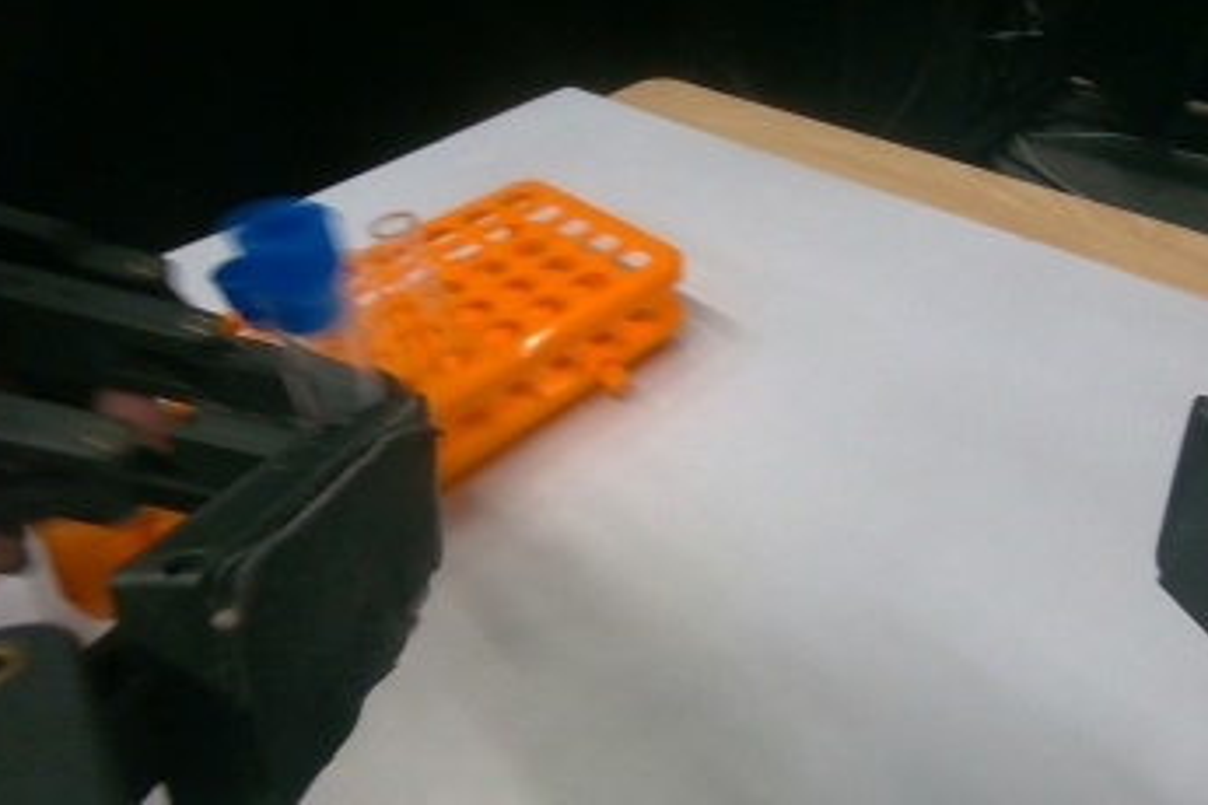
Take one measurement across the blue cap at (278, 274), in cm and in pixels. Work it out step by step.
Real span ≈ 2.2 cm
Endpoints: (278, 201), (278, 327)
Apparent span = 327 − 201 = 126 px
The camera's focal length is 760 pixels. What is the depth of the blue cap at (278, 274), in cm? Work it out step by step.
Distance from the camera = focal length × real span / apparent span = 760 × 2.2 / 126 = 13.3 cm
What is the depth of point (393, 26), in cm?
103.8
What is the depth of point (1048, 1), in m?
1.768
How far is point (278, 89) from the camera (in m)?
0.919
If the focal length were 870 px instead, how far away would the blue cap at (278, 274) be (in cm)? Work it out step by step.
Distance from the camera = focal length × real span / apparent span = 870 × 2.2 / 126 = 15.2 cm
